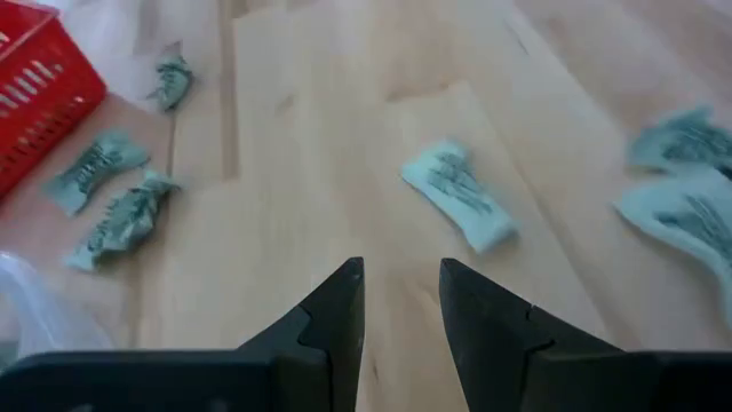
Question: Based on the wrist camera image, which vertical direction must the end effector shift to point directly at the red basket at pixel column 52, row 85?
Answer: up

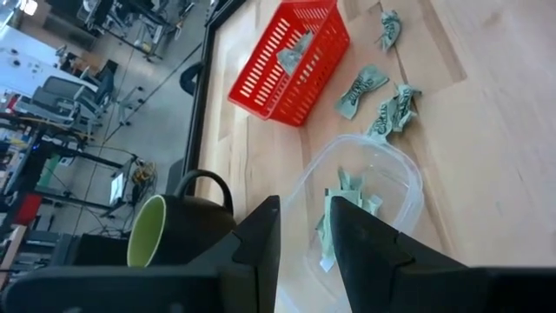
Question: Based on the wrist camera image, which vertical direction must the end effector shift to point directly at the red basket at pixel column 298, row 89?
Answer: up

